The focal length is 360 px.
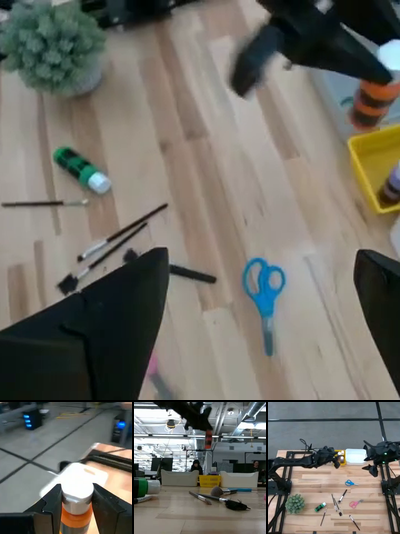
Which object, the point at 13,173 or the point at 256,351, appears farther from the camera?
the point at 13,173

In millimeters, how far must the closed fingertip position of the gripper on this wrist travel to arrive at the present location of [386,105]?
253

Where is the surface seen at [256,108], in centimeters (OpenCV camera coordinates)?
(9.3, -15.0, 58.6)

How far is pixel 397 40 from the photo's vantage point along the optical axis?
0.258 metres

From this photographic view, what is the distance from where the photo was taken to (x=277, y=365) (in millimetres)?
447

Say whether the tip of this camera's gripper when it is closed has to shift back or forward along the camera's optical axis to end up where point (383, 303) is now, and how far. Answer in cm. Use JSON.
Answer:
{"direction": "back", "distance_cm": 2.1}

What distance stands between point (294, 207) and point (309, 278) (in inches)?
4.09

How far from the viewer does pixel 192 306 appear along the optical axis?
491 mm

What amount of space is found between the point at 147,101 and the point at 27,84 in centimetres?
18.3

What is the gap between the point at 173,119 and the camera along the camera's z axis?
602mm

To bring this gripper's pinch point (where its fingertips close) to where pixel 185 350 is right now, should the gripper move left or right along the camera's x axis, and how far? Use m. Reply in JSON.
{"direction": "left", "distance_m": 0.037}

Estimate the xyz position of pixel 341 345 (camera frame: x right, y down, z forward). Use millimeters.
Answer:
(180, 184, 442)

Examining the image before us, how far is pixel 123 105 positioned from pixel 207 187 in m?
0.214

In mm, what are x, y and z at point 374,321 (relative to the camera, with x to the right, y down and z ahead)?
(46, 32, 91)

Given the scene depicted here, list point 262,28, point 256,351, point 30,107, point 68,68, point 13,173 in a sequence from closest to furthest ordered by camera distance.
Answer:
point 262,28 → point 256,351 → point 68,68 → point 13,173 → point 30,107

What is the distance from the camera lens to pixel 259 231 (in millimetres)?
512

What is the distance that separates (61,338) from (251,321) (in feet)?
1.457

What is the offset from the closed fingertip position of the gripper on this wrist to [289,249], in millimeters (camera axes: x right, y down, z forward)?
(106, 50, 388)

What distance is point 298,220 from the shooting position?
0.508 metres

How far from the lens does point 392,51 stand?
10.02 inches

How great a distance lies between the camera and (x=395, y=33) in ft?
0.843

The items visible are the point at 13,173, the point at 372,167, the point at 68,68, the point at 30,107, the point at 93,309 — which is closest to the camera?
the point at 93,309

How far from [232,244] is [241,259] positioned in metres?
0.024

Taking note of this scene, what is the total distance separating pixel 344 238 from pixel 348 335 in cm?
12.7

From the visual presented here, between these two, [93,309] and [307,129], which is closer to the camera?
[93,309]

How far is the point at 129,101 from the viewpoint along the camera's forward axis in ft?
2.065
